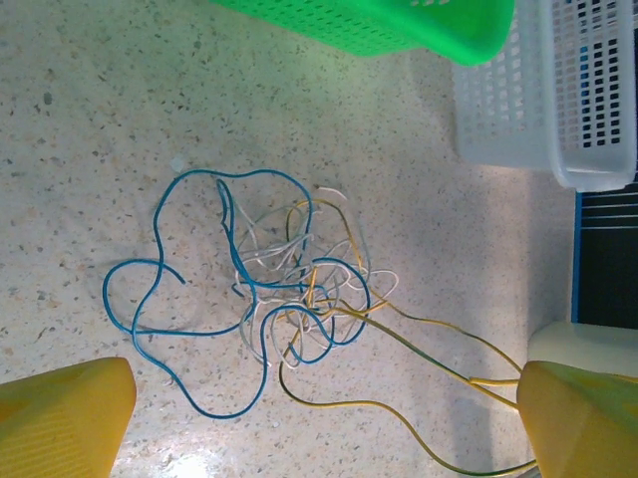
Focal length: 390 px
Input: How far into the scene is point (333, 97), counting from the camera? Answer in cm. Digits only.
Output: 28.8
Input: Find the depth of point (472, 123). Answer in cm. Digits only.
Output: 36.6
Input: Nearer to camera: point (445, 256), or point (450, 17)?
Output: point (450, 17)
